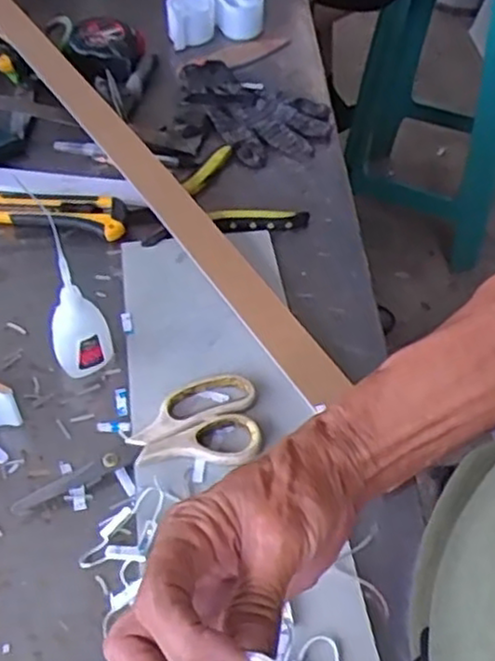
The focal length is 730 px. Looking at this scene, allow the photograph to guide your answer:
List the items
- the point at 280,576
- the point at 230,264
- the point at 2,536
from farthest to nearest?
1. the point at 230,264
2. the point at 2,536
3. the point at 280,576

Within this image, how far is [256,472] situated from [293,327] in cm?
28.5

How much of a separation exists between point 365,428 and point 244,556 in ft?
0.290

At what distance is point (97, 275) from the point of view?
2.137ft

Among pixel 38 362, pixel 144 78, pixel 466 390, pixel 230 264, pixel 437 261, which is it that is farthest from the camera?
pixel 437 261

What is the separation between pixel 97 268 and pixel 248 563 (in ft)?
1.323

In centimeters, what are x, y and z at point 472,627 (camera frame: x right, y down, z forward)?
(8.6, 11.4, 27.9)

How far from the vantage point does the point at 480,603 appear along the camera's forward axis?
279 mm

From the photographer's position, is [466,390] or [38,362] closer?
[466,390]

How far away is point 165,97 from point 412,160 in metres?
1.355

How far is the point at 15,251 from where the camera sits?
2.193ft

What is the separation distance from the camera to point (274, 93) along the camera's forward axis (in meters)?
0.841

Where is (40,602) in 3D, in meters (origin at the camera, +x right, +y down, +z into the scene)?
(-0.132, 0.174, 0.459)

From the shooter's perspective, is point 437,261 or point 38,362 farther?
point 437,261

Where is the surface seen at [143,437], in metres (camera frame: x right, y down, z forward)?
(-0.075, 0.077, 0.525)

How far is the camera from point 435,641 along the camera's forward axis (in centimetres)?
29.8

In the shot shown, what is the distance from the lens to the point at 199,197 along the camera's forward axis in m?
0.715

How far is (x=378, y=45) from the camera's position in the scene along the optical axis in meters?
1.612

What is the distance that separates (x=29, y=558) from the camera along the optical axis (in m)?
0.478

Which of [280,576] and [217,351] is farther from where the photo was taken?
[217,351]

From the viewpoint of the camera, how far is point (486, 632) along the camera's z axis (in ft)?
0.889

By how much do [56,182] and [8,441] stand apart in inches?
12.12

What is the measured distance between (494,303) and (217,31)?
0.694 meters
